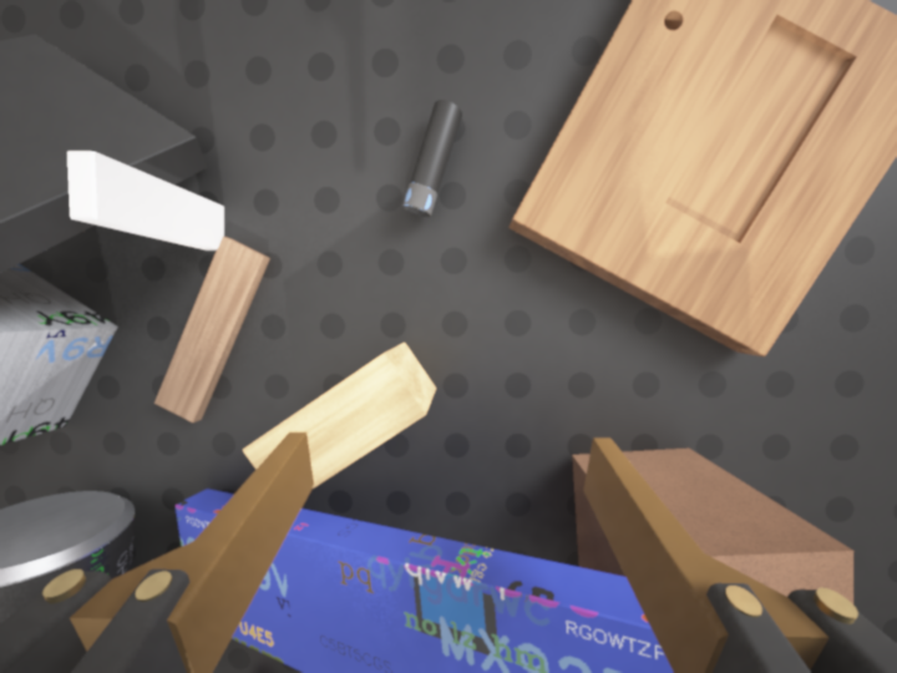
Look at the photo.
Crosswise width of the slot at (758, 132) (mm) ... 38 millimeters
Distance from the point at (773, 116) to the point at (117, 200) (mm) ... 271 millimeters
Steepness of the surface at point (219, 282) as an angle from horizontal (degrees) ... 0 deg
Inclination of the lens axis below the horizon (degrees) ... 84 deg
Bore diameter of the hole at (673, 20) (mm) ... 8 millimeters
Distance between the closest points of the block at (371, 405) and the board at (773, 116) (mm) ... 80 millimeters
